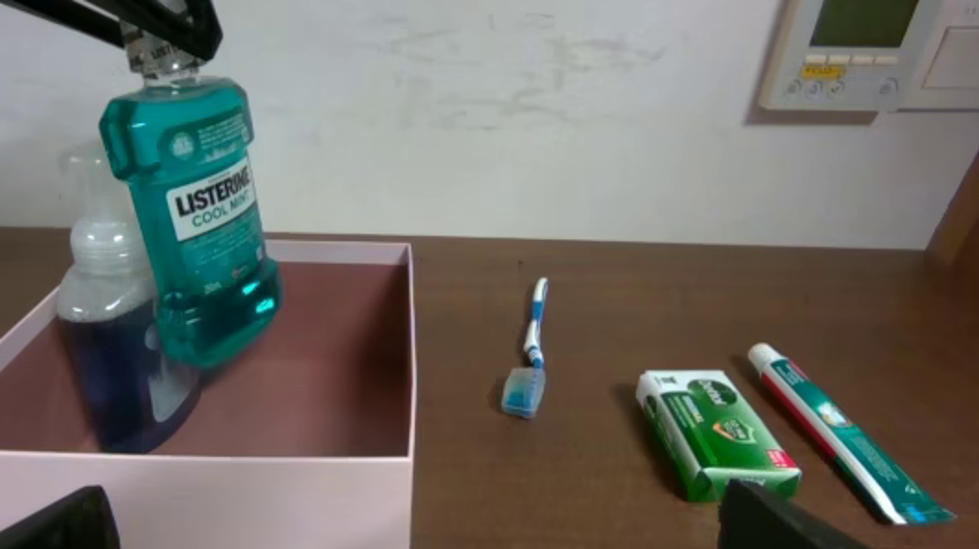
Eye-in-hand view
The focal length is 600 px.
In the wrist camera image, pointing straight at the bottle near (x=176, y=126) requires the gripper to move up.
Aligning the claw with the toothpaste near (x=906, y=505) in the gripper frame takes 26.1 cm right and 15.4 cm down.
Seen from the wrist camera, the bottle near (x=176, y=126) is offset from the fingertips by 9.4 cm left.
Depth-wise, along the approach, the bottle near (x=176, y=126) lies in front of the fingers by 18.0 cm.
